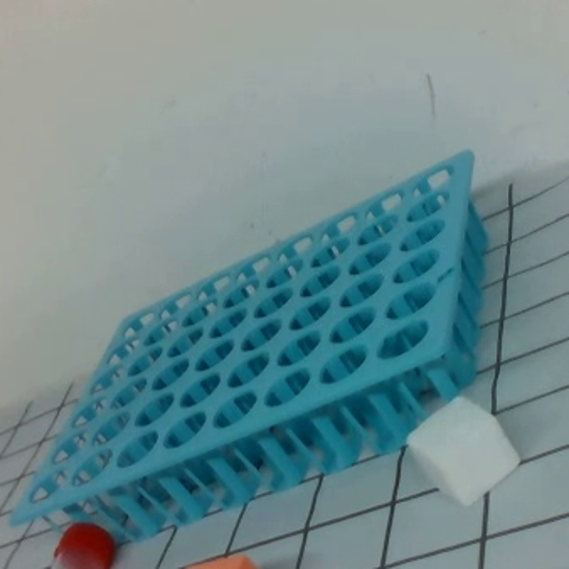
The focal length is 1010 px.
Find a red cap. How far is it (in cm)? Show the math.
Position in the image: (86, 549)
Edge pixels: (63, 537), (111, 561)
Apparent size = sqrt((111 - 63)^2 + (561 - 537)^2) = 54 px
True size: about 2.8 cm
Depth = focal length * true size / apparent size = 1010 * 2.8 / 54 = 52.4 cm
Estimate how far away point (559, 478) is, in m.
0.41
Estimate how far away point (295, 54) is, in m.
0.61
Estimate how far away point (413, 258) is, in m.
0.51
